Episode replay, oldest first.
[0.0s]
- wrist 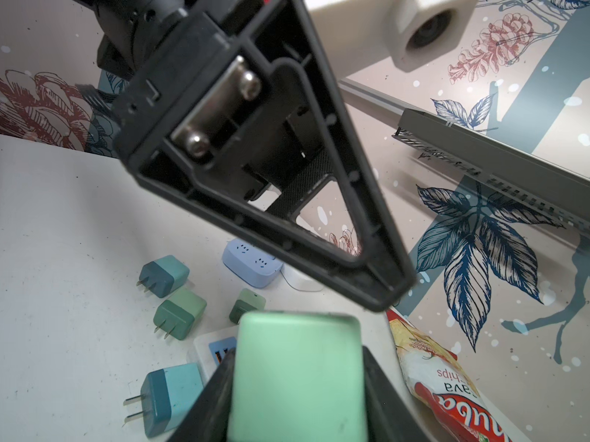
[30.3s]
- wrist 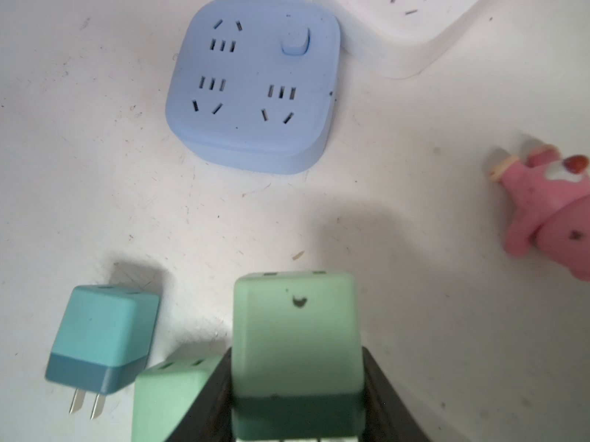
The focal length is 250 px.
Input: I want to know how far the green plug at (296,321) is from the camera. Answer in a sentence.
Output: Its depth is about 7.5 centimeters.
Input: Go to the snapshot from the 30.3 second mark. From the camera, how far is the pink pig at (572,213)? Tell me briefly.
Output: Maybe 11.5 centimeters.
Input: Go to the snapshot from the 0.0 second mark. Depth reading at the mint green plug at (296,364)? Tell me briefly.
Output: 7.6 centimeters from the camera.
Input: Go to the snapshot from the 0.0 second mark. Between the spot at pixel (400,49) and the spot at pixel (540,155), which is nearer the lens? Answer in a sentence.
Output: The closer one is the spot at pixel (400,49).
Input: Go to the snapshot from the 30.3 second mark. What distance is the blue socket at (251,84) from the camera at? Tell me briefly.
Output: Close to 14.2 centimeters.
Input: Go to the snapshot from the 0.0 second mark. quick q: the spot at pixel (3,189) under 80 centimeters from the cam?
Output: Yes
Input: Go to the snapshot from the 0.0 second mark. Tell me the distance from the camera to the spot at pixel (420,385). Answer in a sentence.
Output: The camera is 36.0 centimeters from the spot at pixel (420,385).
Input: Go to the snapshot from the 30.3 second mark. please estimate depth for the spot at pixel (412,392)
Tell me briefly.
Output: Estimated at 13.4 centimeters.
